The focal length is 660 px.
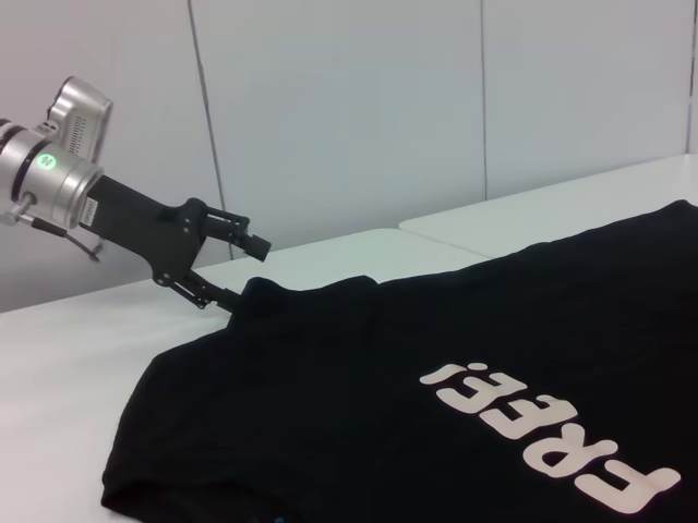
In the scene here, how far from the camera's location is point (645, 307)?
0.523m

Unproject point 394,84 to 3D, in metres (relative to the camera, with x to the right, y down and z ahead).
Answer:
(0.052, -0.242, 0.895)

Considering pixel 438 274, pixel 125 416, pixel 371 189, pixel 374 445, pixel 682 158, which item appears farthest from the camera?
pixel 682 158

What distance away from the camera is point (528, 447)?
14.25 inches

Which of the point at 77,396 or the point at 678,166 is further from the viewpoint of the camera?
the point at 678,166

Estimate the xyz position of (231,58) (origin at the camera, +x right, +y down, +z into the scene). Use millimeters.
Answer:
(-151, -250, 807)

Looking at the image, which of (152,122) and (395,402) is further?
(152,122)

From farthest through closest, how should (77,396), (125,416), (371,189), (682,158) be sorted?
(682,158)
(371,189)
(77,396)
(125,416)

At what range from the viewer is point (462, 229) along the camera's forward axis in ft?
2.725

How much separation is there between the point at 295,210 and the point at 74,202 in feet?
1.262

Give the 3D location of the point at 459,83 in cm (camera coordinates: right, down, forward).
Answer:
(14.6, -25.3, 93.2)

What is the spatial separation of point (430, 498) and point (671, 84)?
0.964 metres

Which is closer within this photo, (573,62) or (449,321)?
(449,321)

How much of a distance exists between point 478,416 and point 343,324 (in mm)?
175

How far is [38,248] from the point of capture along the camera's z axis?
773mm

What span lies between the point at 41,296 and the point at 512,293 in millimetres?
546

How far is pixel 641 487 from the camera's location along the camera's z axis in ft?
1.055

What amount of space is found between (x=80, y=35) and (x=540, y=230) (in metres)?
0.569

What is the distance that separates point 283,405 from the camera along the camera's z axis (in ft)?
1.412

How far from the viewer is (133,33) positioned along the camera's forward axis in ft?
2.489

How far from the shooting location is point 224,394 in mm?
451

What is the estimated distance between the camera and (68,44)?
2.416 ft

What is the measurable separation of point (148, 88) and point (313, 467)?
1.869ft
